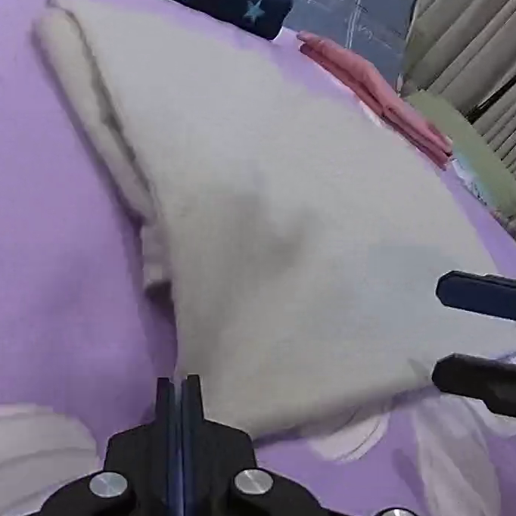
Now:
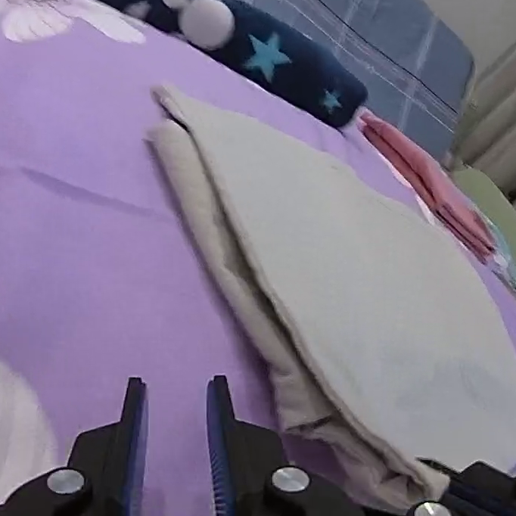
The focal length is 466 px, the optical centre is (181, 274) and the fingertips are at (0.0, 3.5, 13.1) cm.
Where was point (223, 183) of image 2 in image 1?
[101, 54]
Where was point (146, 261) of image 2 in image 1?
[11, 123]
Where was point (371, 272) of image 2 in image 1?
[293, 145]
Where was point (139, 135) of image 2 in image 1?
[24, 28]
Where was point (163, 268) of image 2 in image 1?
[35, 130]
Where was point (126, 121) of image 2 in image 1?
[13, 20]
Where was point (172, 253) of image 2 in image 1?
[47, 118]
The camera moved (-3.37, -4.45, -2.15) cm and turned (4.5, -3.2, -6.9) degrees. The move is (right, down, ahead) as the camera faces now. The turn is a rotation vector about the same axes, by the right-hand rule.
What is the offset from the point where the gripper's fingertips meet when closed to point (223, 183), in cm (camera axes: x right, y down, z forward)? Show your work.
In image 1: (101, 54)
Lens distortion: too large to triangulate
Depth ~ 23.3 cm
Right of the camera = (x - centre x) * depth / focal length = (223 - 181) * 23.3 / 466 = 2.1 cm
Down from the camera = (y - centre y) * depth / focal length = (183 - 274) * 23.3 / 466 = -4.6 cm
Offset = (right, down, depth) - fingertips = (2.1, -4.6, 23.3) - (0.0, 3.5, 13.1) = (2.1, -8.1, 10.2) cm
Would the fingertips close on that exact spot? no
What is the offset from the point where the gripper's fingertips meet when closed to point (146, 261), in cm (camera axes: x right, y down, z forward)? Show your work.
In image 1: (11, 123)
Lens distortion: too large to triangulate
Depth ~ 18.9 cm
Right of the camera = (x - centre x) * depth / focal length = (146 - 181) * 18.9 / 466 = -1.4 cm
Down from the camera = (y - centre y) * depth / focal length = (261 - 274) * 18.9 / 466 = -0.5 cm
Offset = (right, down, depth) - fingertips = (-1.4, -0.5, 18.9) - (0.0, 3.5, 13.1) = (-1.4, -4.0, 5.8) cm
Would the fingertips close on that exact spot? no
